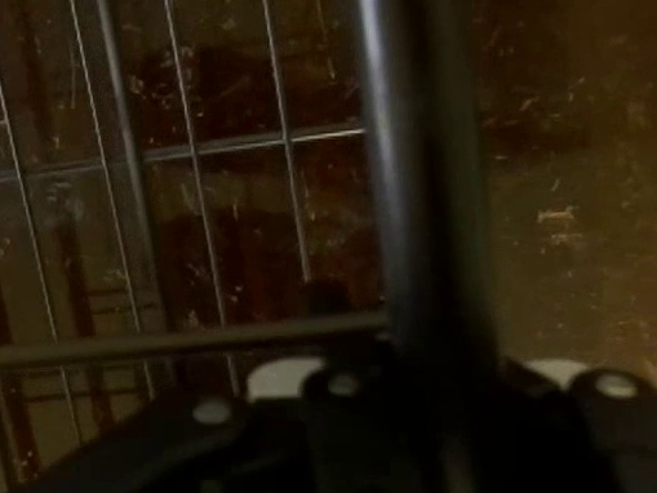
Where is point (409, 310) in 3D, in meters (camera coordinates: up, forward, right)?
(-0.008, 0.124, 0.010)

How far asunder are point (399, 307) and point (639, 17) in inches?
13.60

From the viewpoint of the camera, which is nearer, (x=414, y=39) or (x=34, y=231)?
(x=414, y=39)

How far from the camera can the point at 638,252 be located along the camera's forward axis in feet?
1.51

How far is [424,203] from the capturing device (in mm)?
119

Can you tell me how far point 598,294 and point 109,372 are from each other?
247 millimetres

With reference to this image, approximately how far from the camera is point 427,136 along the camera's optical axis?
0.383 feet

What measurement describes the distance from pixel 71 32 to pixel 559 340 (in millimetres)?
278

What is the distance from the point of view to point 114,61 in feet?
1.48

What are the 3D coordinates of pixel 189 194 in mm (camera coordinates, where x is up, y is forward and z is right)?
(26, 467, -70)

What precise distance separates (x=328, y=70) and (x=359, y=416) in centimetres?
34.2

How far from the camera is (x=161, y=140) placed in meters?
0.46

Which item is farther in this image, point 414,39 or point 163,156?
point 163,156

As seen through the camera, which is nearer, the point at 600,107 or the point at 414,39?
the point at 414,39

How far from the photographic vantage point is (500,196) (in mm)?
456

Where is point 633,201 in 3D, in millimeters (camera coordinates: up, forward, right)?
(20, 453, 136)

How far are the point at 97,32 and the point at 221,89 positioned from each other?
2.64 inches

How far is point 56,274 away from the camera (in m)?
0.48

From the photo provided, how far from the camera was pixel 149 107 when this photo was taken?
0.46m

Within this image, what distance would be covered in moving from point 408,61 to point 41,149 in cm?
38.6

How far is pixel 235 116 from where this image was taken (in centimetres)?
45.5
